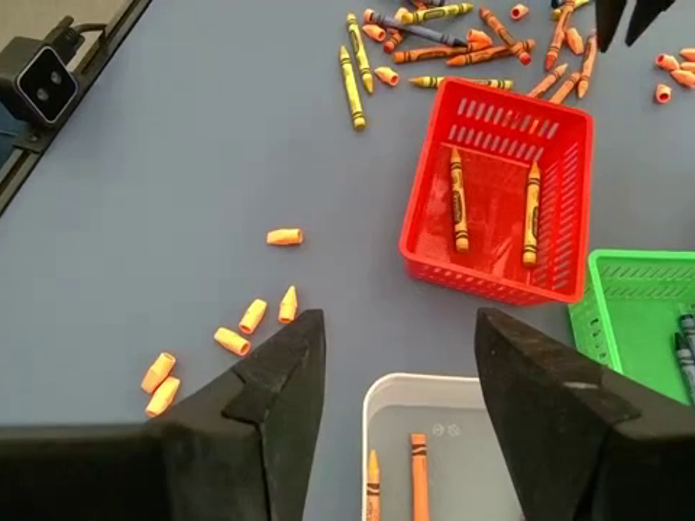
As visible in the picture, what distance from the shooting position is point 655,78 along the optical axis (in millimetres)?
432

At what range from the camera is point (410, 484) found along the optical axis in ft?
0.912

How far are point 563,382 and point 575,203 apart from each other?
0.274m

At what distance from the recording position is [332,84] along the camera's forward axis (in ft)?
1.328

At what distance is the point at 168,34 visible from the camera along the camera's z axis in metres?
0.419

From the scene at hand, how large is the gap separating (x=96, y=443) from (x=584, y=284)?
290mm

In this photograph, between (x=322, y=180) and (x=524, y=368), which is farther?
(x=322, y=180)

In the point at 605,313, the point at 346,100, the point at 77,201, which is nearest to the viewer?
the point at 605,313

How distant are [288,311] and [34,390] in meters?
0.161

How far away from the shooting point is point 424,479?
0.274 metres

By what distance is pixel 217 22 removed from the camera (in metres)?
0.428

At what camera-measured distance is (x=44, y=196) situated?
0.343 meters

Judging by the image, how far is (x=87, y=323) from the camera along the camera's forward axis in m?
0.307

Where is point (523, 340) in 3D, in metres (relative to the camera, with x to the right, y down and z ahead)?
(0.032, 0.015, 0.085)

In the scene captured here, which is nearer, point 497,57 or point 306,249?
point 306,249

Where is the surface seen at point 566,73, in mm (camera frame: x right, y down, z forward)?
(201, -172, 426)

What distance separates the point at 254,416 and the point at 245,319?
0.251 metres
